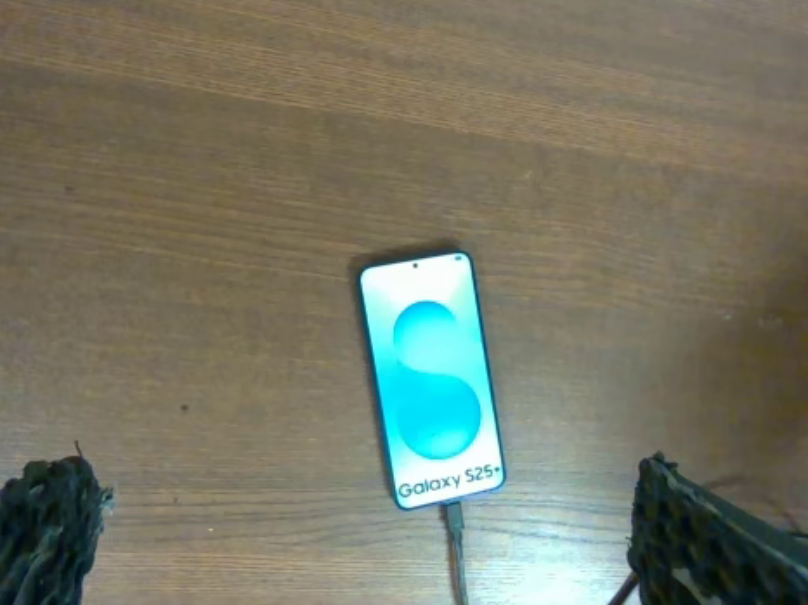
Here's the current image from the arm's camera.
lateral move to align with the phone at (420,304) (cm; use signs: + is right) ... 2.7
the phone at (420,304) depth (cm) ... 35.9
